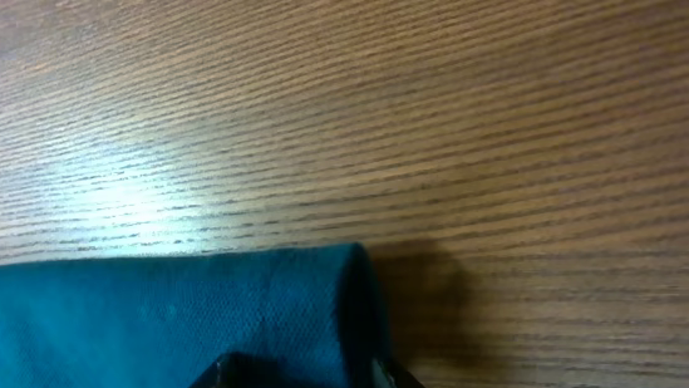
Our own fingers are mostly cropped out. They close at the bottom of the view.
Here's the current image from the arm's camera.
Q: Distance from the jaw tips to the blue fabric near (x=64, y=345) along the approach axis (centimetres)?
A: 2.7 cm.
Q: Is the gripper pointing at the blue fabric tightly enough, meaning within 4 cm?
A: No
